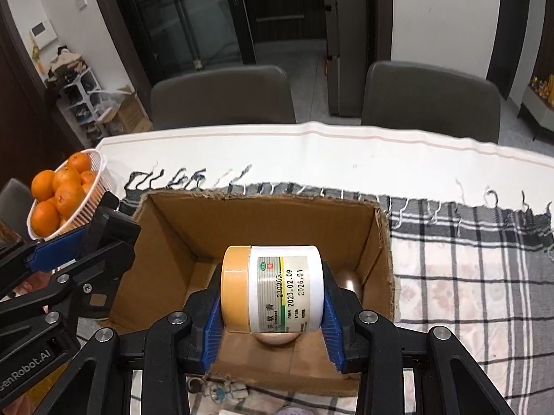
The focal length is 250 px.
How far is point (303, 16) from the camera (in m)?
2.396
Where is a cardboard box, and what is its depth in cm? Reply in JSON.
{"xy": [188, 228], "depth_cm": 28.6}
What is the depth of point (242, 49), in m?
1.235
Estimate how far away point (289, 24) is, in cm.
250.8
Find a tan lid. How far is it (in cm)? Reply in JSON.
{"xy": [234, 290], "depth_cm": 9.1}
